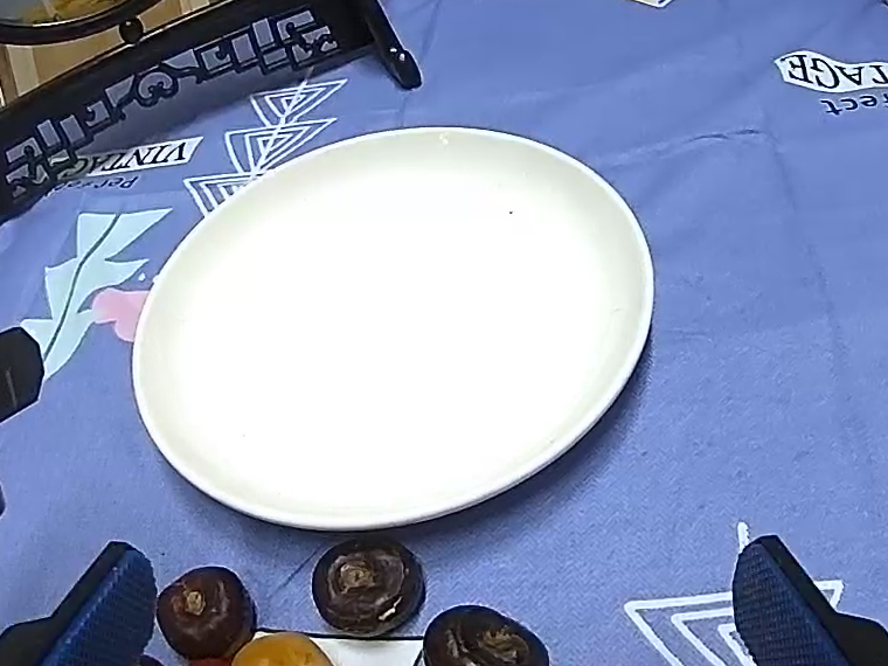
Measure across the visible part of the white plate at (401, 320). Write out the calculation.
True size ≈ 25.0 cm
Opposite edges: (144, 423), (642, 232)
Size in pixels = √((642 - 144)² + (423 - 232)²) = 533 px
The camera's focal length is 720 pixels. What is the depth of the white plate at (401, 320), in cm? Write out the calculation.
Distance = focal length · true size / size in pixels = 720 · 25.0 / 533 = 33.8 cm
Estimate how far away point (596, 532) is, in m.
0.28
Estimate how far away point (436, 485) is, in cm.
29.1
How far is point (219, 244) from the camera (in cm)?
39.4
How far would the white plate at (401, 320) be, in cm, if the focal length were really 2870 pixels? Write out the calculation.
Distance = focal length · true size / size in pixels = 2870 · 25.0 / 533 = 134.6 cm
